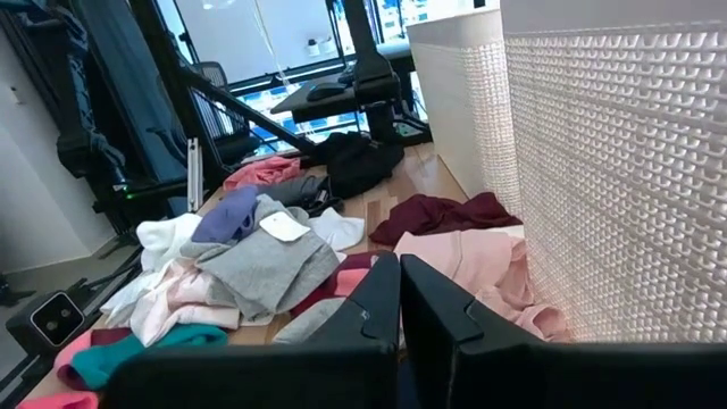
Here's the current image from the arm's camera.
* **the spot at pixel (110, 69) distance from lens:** 91.3 in
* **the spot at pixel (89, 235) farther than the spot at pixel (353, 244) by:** 96.7 in
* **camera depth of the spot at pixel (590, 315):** 6.9 in
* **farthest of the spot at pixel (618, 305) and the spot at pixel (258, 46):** The spot at pixel (258, 46)
